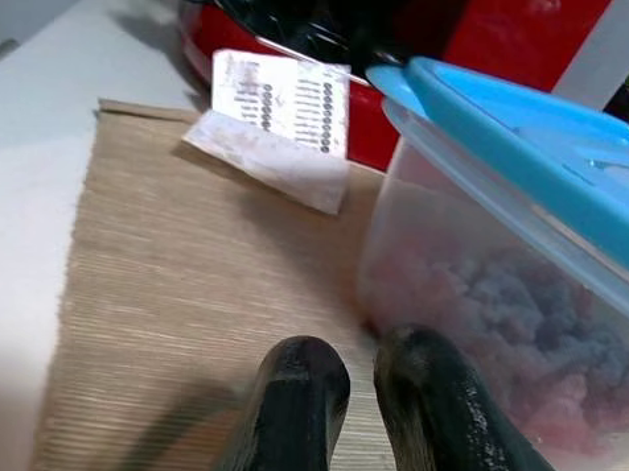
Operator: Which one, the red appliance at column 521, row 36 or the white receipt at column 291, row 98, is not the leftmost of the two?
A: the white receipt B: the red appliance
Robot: B
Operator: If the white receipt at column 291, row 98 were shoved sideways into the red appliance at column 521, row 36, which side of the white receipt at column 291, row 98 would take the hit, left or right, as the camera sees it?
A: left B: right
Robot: B
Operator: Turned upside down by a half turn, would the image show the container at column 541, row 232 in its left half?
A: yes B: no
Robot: A
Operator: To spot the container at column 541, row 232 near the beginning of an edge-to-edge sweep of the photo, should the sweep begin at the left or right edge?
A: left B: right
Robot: B
